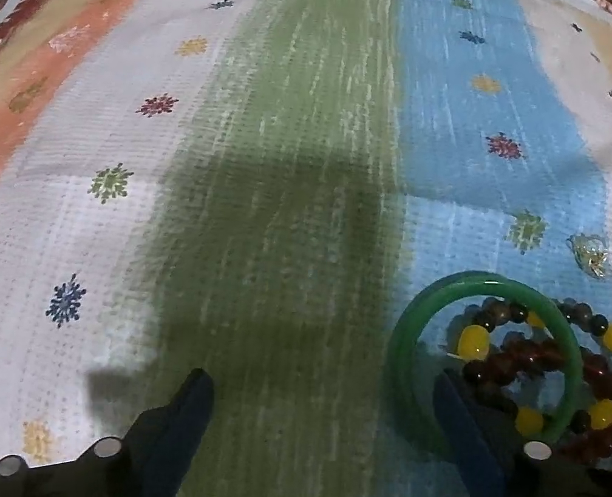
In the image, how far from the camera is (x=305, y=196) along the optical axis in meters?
0.156

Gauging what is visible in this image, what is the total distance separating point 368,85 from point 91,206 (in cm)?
15.5

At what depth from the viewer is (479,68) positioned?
0.209m

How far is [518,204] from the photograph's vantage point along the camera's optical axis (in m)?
0.155

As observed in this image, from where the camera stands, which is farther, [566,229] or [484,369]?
[566,229]

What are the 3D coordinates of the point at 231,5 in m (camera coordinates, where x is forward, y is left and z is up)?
(0.237, 0.058, 0.186)

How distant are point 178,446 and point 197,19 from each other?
26.8 centimetres

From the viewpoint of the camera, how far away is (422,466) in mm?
108

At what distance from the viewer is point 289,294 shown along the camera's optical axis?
135 mm

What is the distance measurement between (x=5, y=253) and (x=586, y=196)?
29.9 centimetres

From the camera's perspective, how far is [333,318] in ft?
0.431

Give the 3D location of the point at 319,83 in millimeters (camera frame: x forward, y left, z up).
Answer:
(193, -6, 92)

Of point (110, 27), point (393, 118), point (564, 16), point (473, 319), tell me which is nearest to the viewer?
point (473, 319)

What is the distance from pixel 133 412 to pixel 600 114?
33.0 cm

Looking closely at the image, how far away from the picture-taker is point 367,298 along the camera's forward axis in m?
0.136

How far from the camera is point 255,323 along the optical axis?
0.129 metres

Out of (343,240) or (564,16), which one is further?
(564,16)

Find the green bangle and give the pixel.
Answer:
[485,360]
